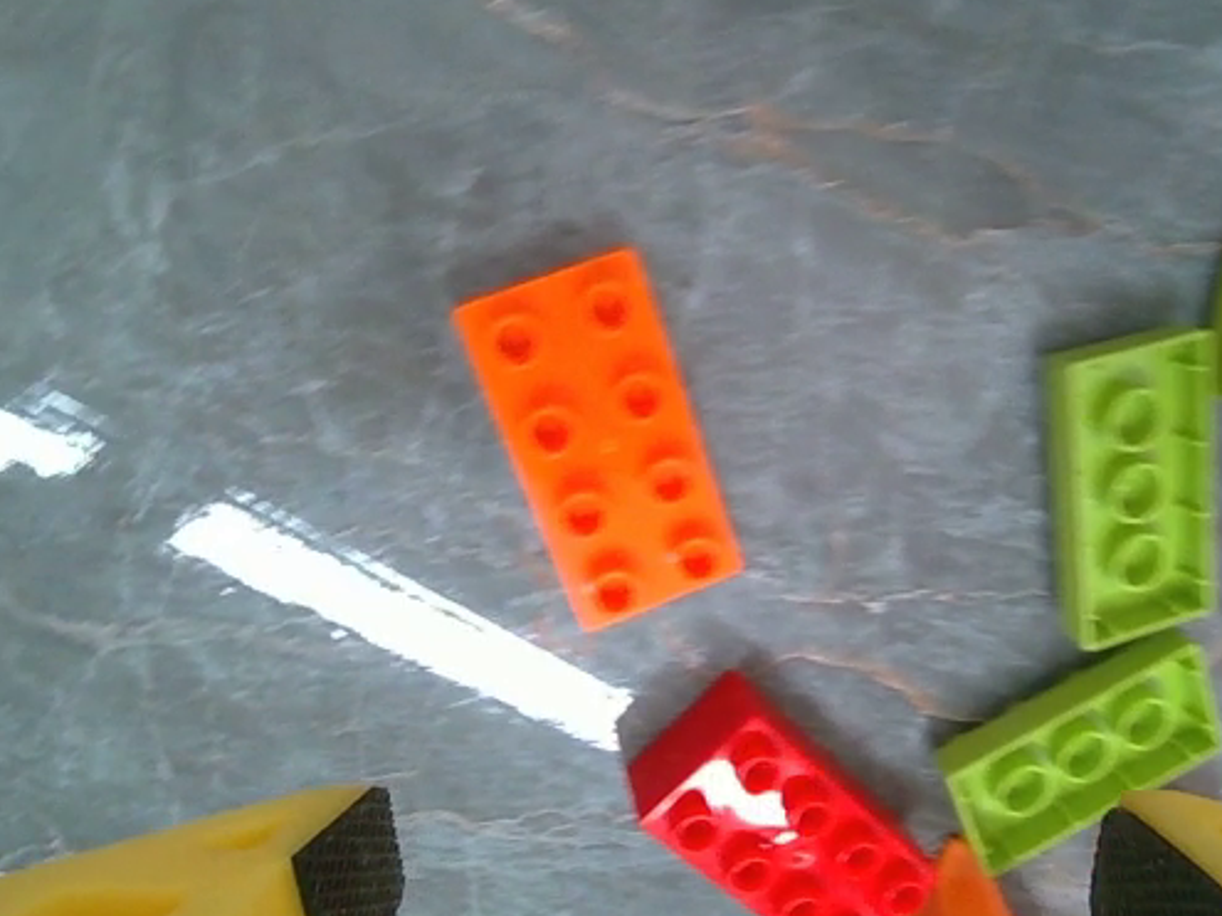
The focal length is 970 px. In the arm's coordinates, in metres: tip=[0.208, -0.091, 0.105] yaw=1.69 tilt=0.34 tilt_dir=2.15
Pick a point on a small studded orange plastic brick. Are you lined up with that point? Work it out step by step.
Small studded orange plastic brick: pixel (578, 374)
Spot straight below the gripper: (603, 537)
Offset right in the image ≈ -0.003 m
Offset up in the image ≈ 0.029 m
Image right, in the arm's axes = (cos(yaw), sin(yaw)) = (cos(1.69), sin(1.69)) = (-0.119, 0.993)
Image up, in the arm's axes = (-sin(yaw), cos(yaw)) = (-0.993, -0.119)
Move = offset right × image right + offset up × image up = -0.003 × (-0.119, 0.993) + 0.029 × (-0.993, -0.119) = (-0.028, -0.006) m
Goal = tip + move = (0.208, -0.091) + (-0.028, -0.006) = (0.180, -0.097) m
Length of the move = √((-0.028)² + (-0.006)²) = 0.029 m
Lined up (within 0.02 m)? 0.029 ≥ 0.02, so no
